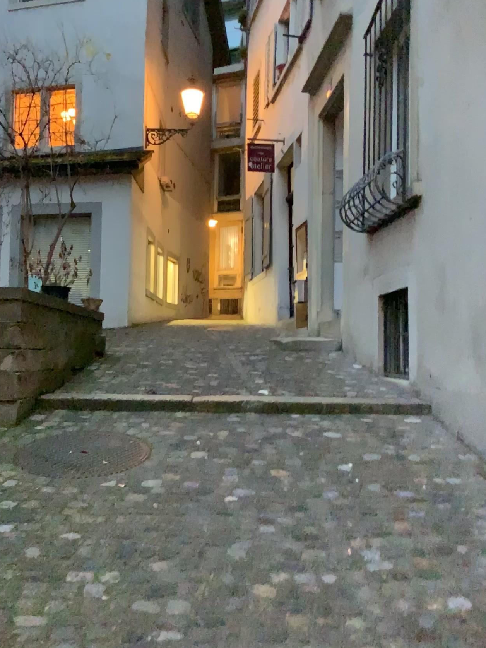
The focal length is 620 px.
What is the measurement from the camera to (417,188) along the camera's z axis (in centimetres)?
469

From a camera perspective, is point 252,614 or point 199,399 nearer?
point 252,614

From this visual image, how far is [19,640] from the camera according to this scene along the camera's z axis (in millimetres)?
1871

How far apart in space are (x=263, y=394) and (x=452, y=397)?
140 centimetres

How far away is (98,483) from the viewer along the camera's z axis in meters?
3.03

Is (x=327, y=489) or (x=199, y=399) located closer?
(x=327, y=489)

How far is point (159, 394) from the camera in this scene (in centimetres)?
455

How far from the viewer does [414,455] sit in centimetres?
362

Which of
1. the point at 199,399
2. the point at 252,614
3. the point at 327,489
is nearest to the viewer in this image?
the point at 252,614

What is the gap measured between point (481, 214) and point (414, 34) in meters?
1.93

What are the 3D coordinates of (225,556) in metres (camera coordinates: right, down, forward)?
(-0.07, 0.91, 2.43)

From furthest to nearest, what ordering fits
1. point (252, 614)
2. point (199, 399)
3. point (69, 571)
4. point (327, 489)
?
point (199, 399)
point (327, 489)
point (69, 571)
point (252, 614)

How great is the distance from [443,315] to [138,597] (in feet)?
9.26

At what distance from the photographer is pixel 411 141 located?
4743mm

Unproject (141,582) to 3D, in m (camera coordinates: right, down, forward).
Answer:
(-0.36, 0.92, 2.21)

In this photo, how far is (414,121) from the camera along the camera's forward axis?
4.71 m

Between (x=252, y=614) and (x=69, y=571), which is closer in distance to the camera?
(x=252, y=614)

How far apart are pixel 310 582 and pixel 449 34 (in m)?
3.49

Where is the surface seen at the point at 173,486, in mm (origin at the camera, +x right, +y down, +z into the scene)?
(-342, 802, 3044)

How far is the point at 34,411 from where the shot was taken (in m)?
4.08

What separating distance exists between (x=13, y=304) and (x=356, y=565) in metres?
2.75

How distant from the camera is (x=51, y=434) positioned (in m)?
3.69

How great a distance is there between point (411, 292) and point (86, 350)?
2661mm
